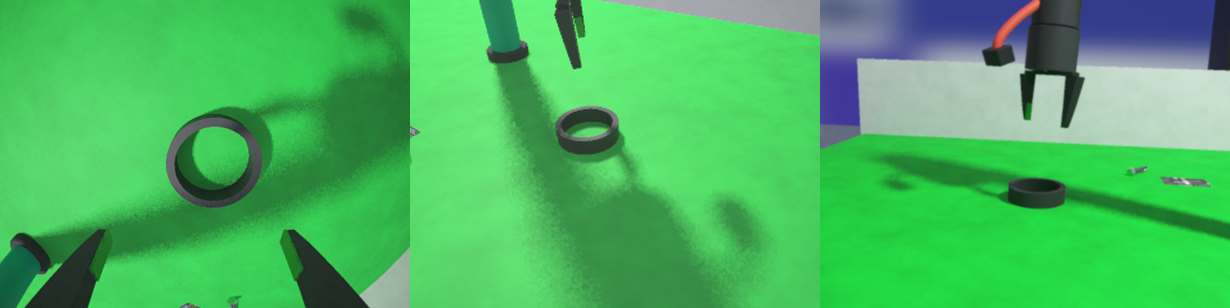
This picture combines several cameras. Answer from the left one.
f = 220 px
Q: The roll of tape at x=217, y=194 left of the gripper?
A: no
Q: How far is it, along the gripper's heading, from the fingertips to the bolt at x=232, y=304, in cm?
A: The forward offset of the bolt at x=232, y=304 from the gripper's fingertips along the tool axis is 8.6cm.
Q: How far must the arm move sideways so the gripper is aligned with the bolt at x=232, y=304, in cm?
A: To be in line with the bolt at x=232, y=304, the fingertips should slide 5.7cm right.
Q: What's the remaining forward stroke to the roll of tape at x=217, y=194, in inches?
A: Looking down the gripper's axis, the fingertips are behind the roll of tape at x=217, y=194 by 4.3in.
